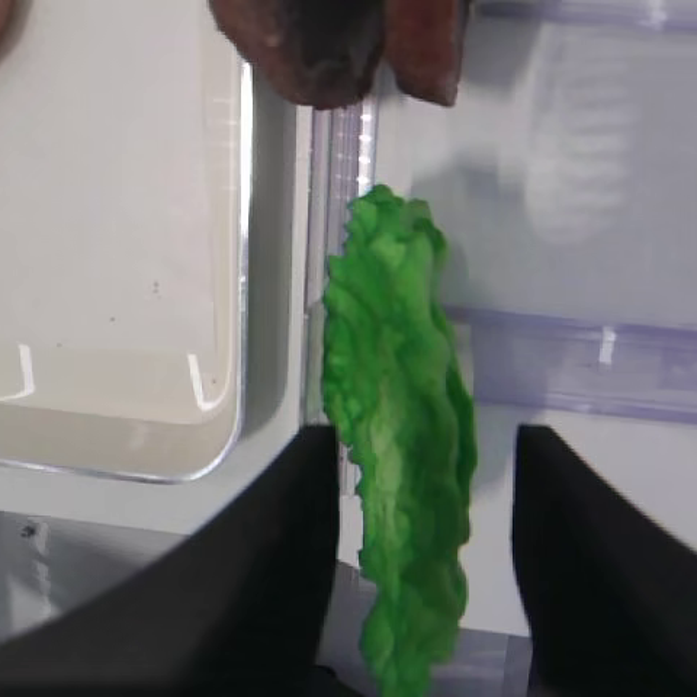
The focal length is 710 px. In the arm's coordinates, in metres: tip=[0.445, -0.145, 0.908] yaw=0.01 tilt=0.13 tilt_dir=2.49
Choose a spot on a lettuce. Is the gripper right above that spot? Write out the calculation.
Lettuce: pixel (401, 481)
Spot straight below the gripper: (445, 367)
Error right in the picture ≈ -0.009 m
Error up in the picture ≈ -0.024 m
Picture right, in the arm's axes = (cos(yaw), sin(yaw)) = (cos(0.01), sin(0.01)) = (1.000, 0.010)
Picture up, in the arm's axes = (-sin(yaw), cos(yaw)) = (-0.010, 1.000)
Move = error right × picture right + error up × picture up = -0.009 × (1.000, 0.010) + (-0.024) × (-0.010, 1.000) = (-0.009, -0.024) m
Goal = tip + move = (0.445, -0.145) + (-0.009, -0.024) = (0.436, -0.169) m
Distance to move = √((-0.009)² + (-0.024)²) = 0.026 m
Lined up (within 0.02 m)? 0.026 ≥ 0.02, so no
